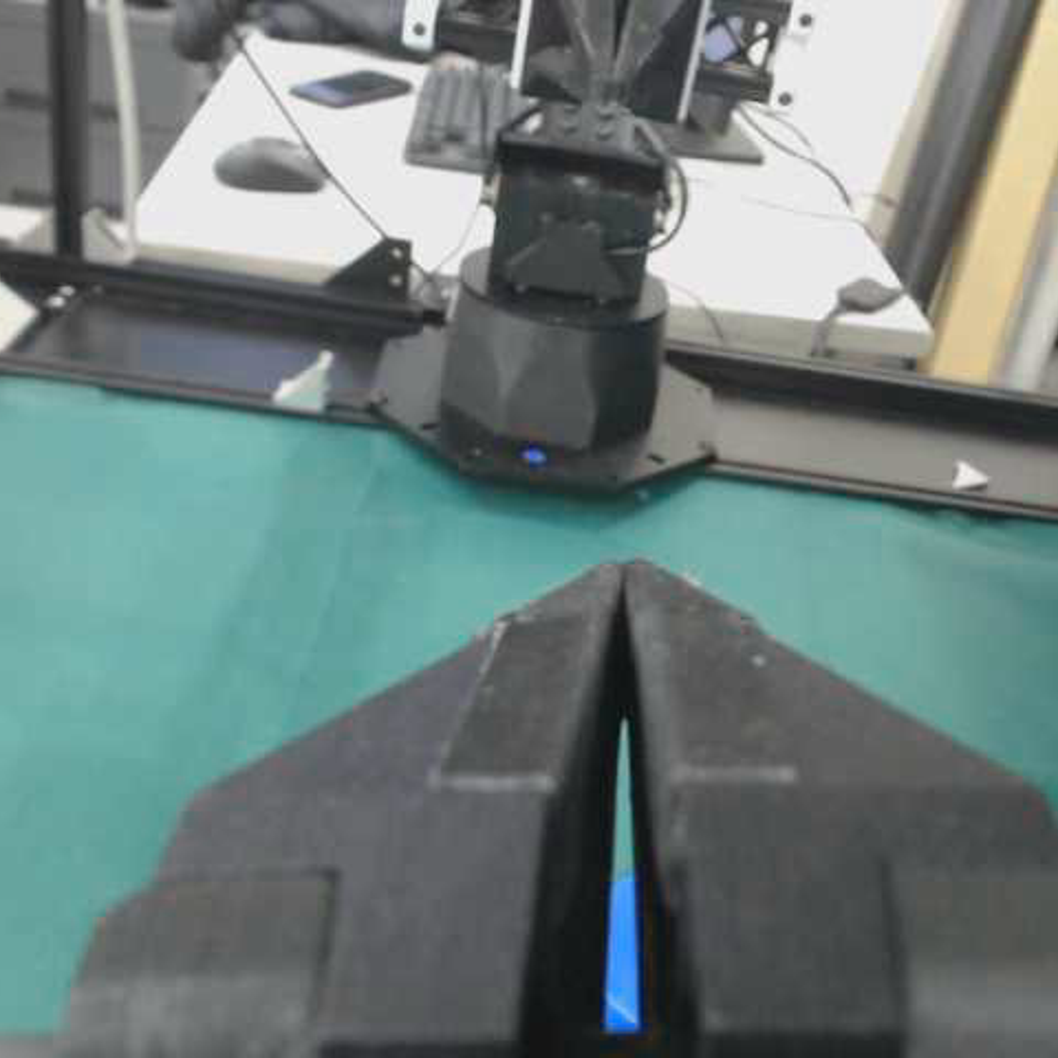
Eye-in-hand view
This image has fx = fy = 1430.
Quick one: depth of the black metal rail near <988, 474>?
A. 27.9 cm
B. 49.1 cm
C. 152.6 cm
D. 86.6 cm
D

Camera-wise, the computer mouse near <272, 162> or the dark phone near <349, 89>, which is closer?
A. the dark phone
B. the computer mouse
B

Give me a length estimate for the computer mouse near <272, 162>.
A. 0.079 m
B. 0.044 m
A

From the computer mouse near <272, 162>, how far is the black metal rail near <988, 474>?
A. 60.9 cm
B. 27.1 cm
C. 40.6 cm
A

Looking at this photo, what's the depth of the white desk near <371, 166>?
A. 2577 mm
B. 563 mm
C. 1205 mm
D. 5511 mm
C

